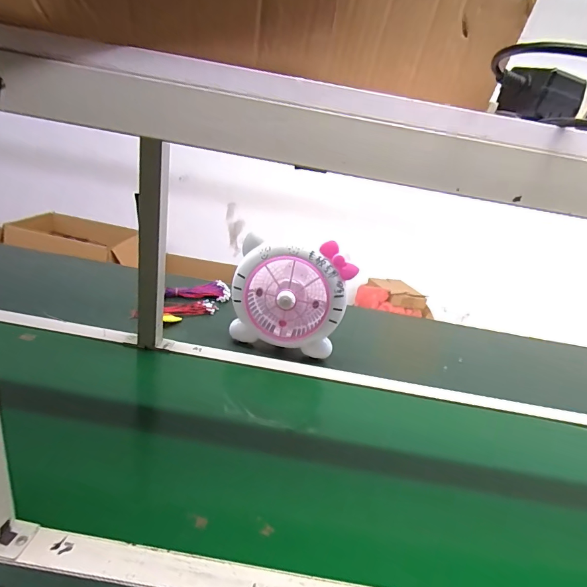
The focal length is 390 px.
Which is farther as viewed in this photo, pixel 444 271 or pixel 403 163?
pixel 444 271

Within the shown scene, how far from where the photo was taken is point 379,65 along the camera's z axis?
27.9cm

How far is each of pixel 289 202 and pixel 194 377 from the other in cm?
163.2

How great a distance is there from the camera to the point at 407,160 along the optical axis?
272mm

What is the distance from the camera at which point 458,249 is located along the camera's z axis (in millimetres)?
2572

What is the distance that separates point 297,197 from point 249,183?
1.000 feet

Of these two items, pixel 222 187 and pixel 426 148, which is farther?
pixel 222 187

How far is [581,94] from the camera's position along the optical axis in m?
0.278

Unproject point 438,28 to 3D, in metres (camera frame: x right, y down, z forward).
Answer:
(0.101, -0.185, 0.269)

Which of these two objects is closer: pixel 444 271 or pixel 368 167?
pixel 368 167

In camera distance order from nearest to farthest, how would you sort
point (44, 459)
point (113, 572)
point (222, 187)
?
point (113, 572) < point (44, 459) < point (222, 187)

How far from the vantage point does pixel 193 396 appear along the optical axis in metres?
0.918

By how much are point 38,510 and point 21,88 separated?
2.744 feet

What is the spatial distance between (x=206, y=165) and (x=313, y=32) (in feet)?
6.295

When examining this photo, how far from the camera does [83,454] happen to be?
2.690ft

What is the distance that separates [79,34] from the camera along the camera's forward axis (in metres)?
0.258

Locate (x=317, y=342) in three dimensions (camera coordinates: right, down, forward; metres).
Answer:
(0.054, 0.109, 0.867)

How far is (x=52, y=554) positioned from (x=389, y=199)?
2.397 m

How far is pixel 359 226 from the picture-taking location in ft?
8.237

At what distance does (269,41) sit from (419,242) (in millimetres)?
2461

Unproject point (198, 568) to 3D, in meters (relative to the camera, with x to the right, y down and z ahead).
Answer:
(-0.108, 0.312, 0.438)

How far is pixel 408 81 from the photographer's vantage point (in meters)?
0.289

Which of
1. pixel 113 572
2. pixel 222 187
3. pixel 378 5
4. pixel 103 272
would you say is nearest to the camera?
pixel 378 5
